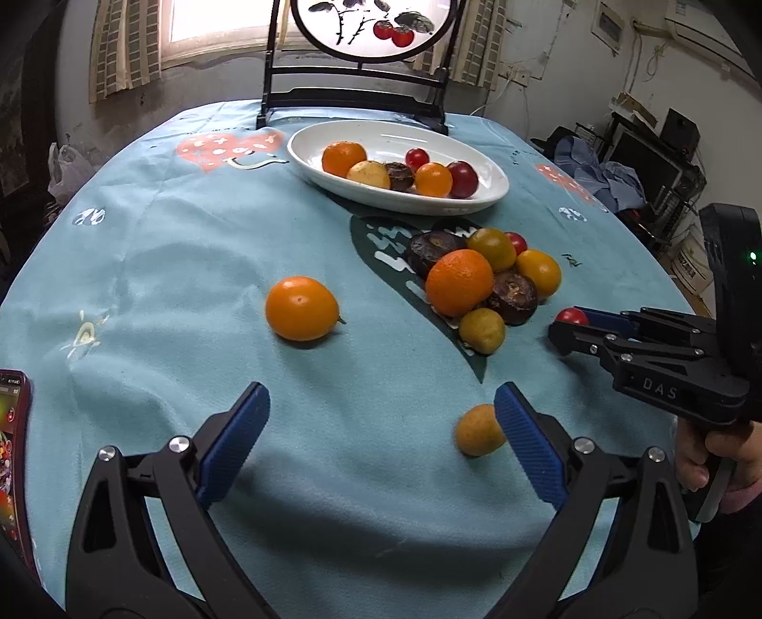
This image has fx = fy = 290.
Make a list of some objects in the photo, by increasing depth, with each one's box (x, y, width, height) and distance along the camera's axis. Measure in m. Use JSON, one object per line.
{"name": "small tan fruit", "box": [455, 404, 51, 53], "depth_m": 0.119}
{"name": "orange tomato", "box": [265, 276, 75, 65], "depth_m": 0.141}
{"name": "small tan fruit", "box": [459, 308, 47, 47], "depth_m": 0.161}
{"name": "orange tomato", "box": [425, 249, 68, 69], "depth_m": 0.165}
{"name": "dark red tomato", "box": [555, 307, 35, 18], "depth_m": 0.173}
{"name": "dark brown mushroom", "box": [483, 270, 55, 56], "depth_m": 0.187}
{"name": "dark brown mushroom", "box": [404, 230, 63, 49], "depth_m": 0.203}
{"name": "orange tomato", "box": [515, 248, 47, 52], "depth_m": 0.203}
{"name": "dark red tomato", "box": [505, 231, 23, 25], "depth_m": 0.227}
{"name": "small tan fruit", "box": [346, 160, 45, 30], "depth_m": 0.232}
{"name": "orange tomato", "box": [321, 141, 47, 37], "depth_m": 0.249}
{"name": "orange tomato", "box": [415, 162, 38, 36], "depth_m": 0.255}
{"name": "dark brown mushroom", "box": [385, 162, 29, 29], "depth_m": 0.263}
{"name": "dark red tomato", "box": [448, 161, 31, 38], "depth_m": 0.271}
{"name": "dark red tomato", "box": [405, 148, 25, 25], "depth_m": 0.306}
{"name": "white oval plate", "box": [287, 120, 223, 96], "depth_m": 0.379}

